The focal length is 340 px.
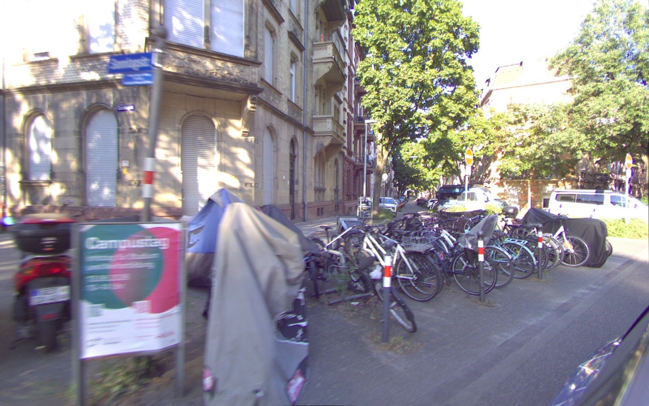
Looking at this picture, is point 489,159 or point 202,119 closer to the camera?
point 202,119

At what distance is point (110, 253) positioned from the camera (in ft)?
25.0

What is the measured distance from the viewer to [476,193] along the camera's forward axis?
27348 mm

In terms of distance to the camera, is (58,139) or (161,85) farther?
(58,139)

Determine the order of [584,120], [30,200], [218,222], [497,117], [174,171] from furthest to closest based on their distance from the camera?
[497,117] → [584,120] → [30,200] → [174,171] → [218,222]

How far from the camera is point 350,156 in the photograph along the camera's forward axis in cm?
2945

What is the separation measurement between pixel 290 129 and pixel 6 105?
32.0 ft

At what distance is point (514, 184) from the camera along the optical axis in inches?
1559

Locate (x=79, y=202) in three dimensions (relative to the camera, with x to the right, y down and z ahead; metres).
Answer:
(-7.36, 0.09, 10.28)

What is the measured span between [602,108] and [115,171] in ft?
89.0

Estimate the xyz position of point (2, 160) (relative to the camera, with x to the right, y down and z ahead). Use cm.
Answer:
(-1033, -121, 1091)

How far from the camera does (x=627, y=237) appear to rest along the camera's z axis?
44.4 ft

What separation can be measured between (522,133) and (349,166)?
1813 cm

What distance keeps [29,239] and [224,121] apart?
6315 millimetres

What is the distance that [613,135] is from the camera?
2457 centimetres

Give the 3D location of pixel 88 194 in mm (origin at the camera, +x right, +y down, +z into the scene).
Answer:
(-7196, -141, 10434)

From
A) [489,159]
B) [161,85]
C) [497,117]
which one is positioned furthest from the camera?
[489,159]

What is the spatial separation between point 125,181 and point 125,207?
73 centimetres

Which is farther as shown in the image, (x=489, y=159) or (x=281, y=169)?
(x=489, y=159)

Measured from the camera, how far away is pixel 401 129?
62.3 ft

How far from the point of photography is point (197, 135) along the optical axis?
10.9 m

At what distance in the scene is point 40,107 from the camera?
34.8 ft

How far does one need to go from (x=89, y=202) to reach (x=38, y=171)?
230cm
